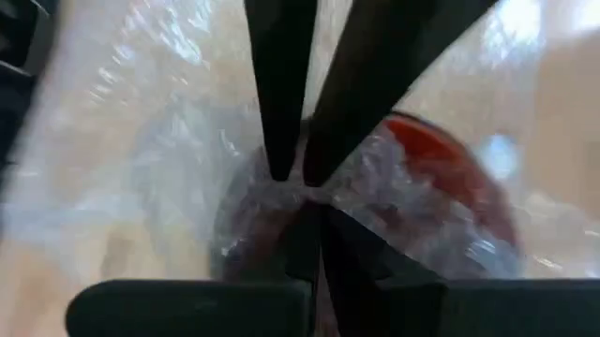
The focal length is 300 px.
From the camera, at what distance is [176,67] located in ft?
0.53

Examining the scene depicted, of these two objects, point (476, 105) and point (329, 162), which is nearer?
point (329, 162)

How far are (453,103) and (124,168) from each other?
0.603 feet

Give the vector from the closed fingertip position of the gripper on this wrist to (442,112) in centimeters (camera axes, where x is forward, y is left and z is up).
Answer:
(6.4, -7.1, 5.1)

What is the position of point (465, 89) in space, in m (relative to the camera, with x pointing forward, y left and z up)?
(0.176, -0.097, 0.047)

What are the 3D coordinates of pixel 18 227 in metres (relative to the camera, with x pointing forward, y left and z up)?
(0.151, 0.141, -0.029)

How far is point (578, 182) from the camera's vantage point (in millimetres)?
180

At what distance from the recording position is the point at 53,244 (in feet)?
0.50

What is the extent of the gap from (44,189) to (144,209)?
5.1 cm

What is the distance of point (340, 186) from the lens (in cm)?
11.8

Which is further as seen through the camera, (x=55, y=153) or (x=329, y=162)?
(x=55, y=153)

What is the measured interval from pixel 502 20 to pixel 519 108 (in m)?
0.06

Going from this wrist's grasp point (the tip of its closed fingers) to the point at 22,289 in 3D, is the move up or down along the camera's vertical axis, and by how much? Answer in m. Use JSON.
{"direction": "down", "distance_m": 0.041}

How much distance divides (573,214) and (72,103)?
0.29 m

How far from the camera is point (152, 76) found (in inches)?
6.30

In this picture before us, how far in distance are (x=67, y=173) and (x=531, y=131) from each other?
26.0 cm

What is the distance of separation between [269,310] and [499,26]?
22.0 centimetres

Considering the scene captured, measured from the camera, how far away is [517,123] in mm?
179

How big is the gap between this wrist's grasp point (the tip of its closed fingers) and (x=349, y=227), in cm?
2.6

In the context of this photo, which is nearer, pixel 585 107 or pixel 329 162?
pixel 329 162

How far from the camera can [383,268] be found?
0.06 meters

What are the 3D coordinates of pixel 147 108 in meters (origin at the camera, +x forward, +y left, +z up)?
(0.159, 0.080, 0.032)

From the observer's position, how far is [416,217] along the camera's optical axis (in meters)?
0.12

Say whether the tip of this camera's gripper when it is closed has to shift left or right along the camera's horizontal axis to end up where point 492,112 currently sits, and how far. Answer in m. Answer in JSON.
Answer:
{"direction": "right", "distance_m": 0.103}

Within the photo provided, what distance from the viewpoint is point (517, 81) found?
0.18m
